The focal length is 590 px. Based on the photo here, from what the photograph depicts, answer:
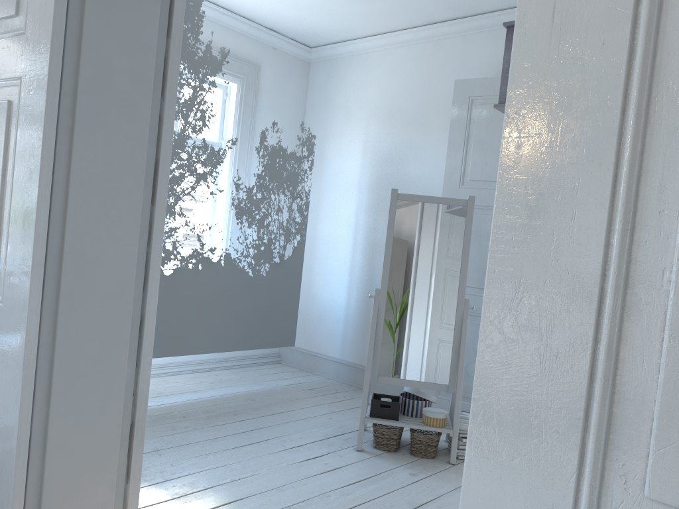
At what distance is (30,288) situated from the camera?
1505 millimetres

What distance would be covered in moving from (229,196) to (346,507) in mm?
2893

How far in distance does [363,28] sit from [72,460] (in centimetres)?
388

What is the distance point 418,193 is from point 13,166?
326 centimetres

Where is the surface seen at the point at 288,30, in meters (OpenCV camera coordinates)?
(-0.41, -1.91, 4.76)

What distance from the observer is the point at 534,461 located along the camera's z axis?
603 mm

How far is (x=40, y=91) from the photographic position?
150 centimetres

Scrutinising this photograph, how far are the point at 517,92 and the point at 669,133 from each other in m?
0.16

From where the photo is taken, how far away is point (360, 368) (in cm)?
473

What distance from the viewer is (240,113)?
4763 millimetres

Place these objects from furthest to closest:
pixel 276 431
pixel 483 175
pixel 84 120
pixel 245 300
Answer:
pixel 245 300, pixel 483 175, pixel 276 431, pixel 84 120

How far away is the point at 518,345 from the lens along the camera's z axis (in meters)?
0.62

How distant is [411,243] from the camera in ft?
11.3

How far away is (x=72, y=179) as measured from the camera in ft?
5.11

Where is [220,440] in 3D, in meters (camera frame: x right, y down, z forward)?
(-0.65, 0.96, 3.21)

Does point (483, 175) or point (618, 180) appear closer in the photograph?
point (618, 180)

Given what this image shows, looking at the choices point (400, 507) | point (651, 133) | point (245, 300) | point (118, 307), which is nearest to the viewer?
point (651, 133)

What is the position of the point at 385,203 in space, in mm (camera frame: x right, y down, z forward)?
(366, -488, 4663)

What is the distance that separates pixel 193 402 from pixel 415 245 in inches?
70.0

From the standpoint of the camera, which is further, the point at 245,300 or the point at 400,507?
the point at 245,300

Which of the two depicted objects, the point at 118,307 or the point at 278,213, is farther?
the point at 278,213

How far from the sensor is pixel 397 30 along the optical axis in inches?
178

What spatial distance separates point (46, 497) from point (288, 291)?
3124 mm
